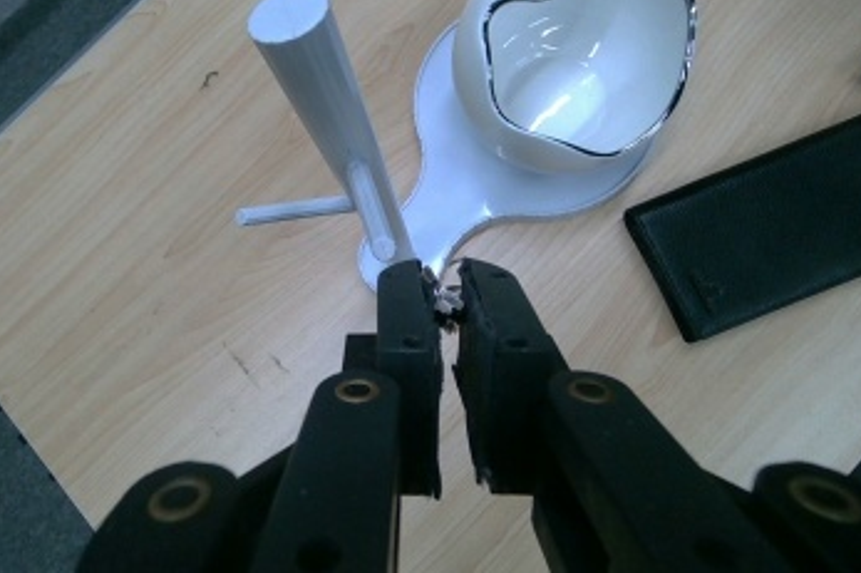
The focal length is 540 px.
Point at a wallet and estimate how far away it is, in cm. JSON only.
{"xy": [787, 224], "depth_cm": 33.0}
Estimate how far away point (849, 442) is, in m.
0.32
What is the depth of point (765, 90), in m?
0.36
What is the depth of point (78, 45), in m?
1.12
